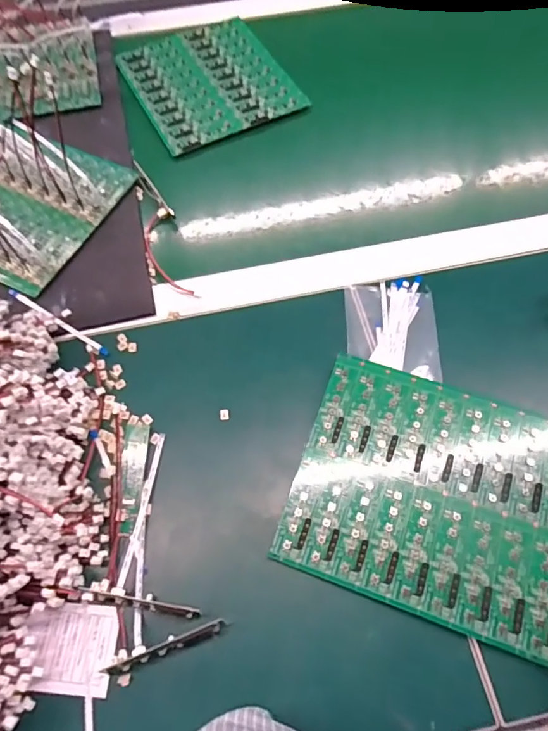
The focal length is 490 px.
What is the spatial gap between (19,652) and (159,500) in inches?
5.03

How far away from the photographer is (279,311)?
1.448 ft

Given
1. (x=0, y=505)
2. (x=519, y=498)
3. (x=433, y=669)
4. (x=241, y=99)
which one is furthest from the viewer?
(x=241, y=99)

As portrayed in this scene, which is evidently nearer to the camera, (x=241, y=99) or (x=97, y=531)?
(x=97, y=531)

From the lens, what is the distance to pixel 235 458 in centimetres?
40.1

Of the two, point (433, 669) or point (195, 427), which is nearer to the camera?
point (433, 669)

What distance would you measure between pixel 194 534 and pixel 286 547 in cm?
7.3

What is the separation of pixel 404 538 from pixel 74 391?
282 millimetres

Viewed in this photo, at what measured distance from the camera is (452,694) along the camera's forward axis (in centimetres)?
32.1

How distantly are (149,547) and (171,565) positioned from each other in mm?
22

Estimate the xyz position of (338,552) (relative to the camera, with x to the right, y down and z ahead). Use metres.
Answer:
(0.047, 0.136, 0.354)

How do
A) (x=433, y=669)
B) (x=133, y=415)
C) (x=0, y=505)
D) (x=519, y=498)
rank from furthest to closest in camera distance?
(x=133, y=415) > (x=519, y=498) > (x=433, y=669) > (x=0, y=505)

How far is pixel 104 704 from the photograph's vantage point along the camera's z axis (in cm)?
32.1

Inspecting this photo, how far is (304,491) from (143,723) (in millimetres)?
183

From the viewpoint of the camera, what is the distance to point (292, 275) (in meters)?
0.461

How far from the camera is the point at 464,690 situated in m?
0.322

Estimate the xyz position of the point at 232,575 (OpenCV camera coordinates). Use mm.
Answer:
(-31, 157, 363)

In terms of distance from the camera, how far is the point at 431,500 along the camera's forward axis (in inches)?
14.37

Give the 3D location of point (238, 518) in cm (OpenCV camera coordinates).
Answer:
(-2.8, 12.0, 38.2)

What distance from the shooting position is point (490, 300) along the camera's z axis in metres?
0.450

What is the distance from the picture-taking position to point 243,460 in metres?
0.400

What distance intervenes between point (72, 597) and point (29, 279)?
10.96 inches
